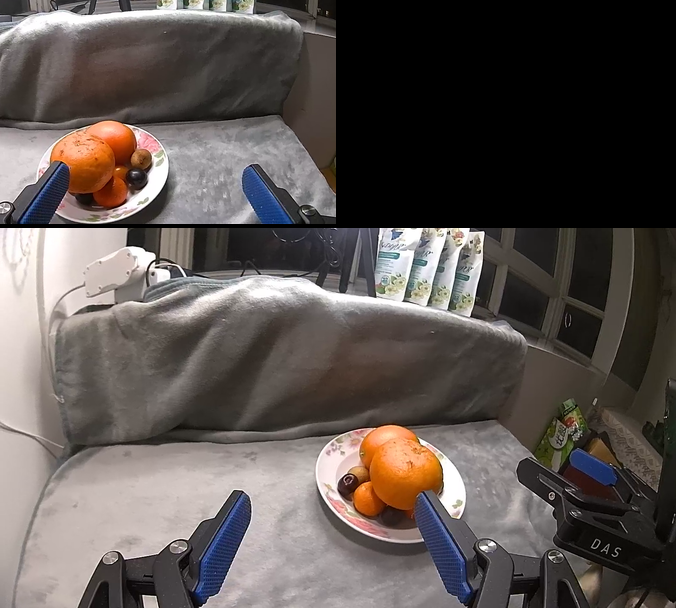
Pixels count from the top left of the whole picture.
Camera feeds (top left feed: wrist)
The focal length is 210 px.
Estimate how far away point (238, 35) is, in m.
0.314
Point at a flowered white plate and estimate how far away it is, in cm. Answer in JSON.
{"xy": [159, 170], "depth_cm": 26.1}
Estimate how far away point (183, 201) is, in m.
0.241
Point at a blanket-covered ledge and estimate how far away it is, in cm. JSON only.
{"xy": [119, 67], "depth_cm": 33.5}
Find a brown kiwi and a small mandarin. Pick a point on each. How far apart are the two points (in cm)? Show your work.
Brown kiwi: pixel (141, 158), depth ≈ 26.3 cm
Small mandarin: pixel (111, 192), depth ≈ 22.0 cm
Gap in the image plane ≈ 4.4 cm
Depth gap = 26.3 - 22.0 = 4.3 cm
Total distance = sqrt(gap in the image plane^2 + depth gap^2) = sqrt(4.4^2 + 4.3^2) = 6.2 cm
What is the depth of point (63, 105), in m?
0.367
